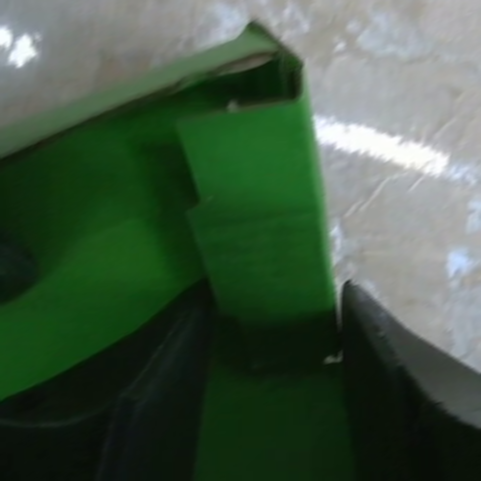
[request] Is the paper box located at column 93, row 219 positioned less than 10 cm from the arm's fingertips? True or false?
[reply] true
